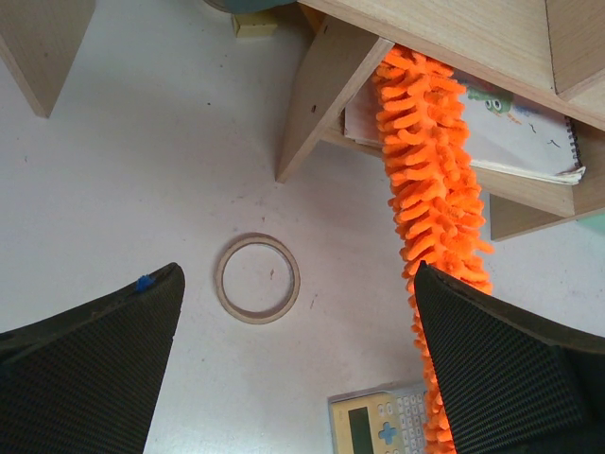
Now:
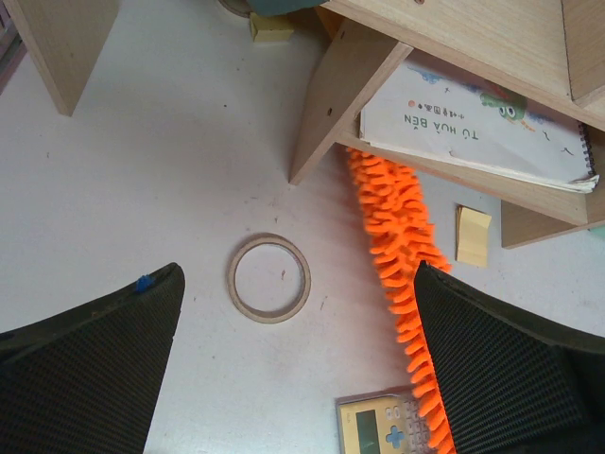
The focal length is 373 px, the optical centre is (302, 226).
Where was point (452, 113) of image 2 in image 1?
hidden
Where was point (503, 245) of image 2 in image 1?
[492, 238]
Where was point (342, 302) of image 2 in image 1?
[332, 300]
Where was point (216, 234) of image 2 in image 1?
[202, 235]
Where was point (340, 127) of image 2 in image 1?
[325, 124]
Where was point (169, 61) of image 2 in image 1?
[150, 59]
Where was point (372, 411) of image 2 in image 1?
[365, 409]
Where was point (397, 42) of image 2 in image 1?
[378, 37]
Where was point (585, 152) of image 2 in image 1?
[572, 144]
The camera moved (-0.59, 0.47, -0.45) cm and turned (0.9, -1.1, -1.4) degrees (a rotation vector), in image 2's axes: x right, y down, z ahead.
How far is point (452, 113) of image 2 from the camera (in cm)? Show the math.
Same point in image 1: hidden, so can't triangulate
Depth by eye ≈ 36.8 cm
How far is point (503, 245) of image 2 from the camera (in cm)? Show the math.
Same point in image 1: (492, 238)
Lens distortion: small
Without the rotation = (492, 238) rotated by (-0.9, 1.1, 1.4) degrees = (501, 249)
Parallax in y = 249 − 245 = 4 px, too small to triangulate
Depth by eye ≈ 52.7 cm
